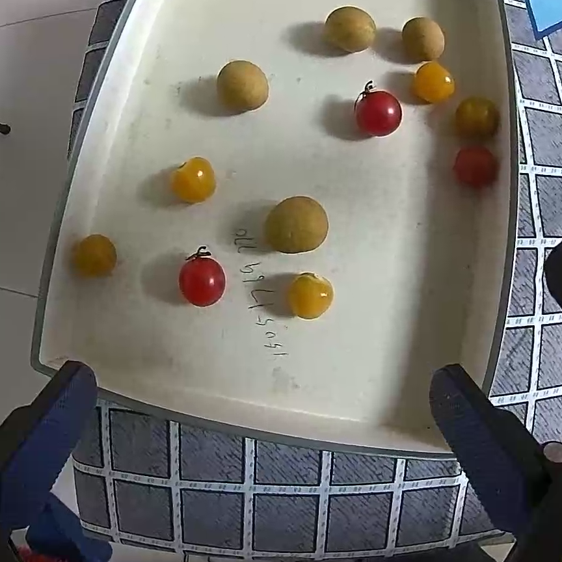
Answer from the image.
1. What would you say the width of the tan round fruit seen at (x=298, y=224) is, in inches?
~1.1 inches
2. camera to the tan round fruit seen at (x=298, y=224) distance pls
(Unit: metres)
~0.174 metres
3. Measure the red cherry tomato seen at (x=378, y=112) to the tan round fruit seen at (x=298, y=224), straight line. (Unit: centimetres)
~6.8 centimetres
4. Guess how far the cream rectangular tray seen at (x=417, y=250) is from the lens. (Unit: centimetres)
~19.0 centimetres
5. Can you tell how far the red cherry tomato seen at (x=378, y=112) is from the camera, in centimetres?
~17.9 centimetres
